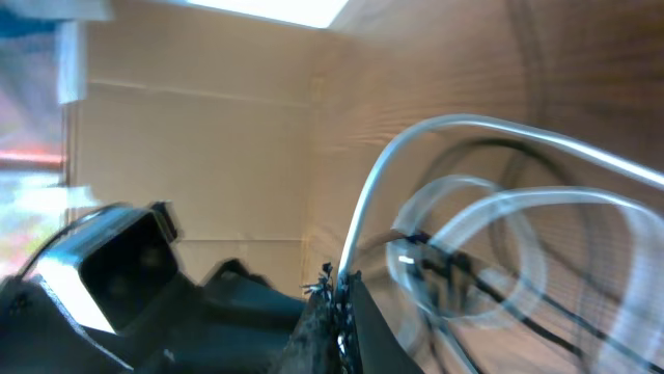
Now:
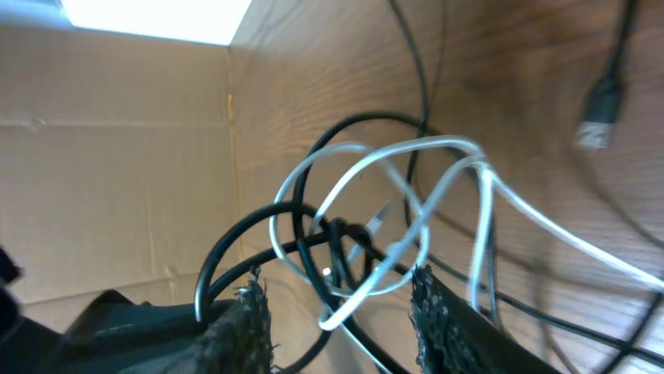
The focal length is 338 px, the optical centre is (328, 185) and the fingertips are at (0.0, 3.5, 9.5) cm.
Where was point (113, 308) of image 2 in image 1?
[239, 280]
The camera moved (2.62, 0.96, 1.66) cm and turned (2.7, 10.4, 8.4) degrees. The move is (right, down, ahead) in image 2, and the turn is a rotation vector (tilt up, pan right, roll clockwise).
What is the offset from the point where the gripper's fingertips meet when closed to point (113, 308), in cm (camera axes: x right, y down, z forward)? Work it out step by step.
Same point in image 1: (239, 280)
Lens distortion: small
With the camera's turn undone = (239, 280) rotated by (-2.7, -10.4, -8.4) degrees = (185, 322)
Parallax in x = 185 − 113 = 72 px
Pixels from centre = 185 − 328 = -143 px
Depth = (focal length × move right − pixels from centre × move ahead) ÷ parallax = (338 × 2.62 − (-143) × 1.66) ÷ 72 = (885.56 − (-237.38)) ÷ 72 = 1122.94 ÷ 72 = 15.6 cm
Right of the camera ≈ -10.1 cm
Down from the camera ≈ 5.7 cm
From the fingertips = (right, down, depth) − fingertips = (-10.1, 5.7, 15.6) − (0.0, 3.5, 9.5) = (-10.1, 2.2, 6.1) cm
If I closed now, would that point be between the fingertips? no
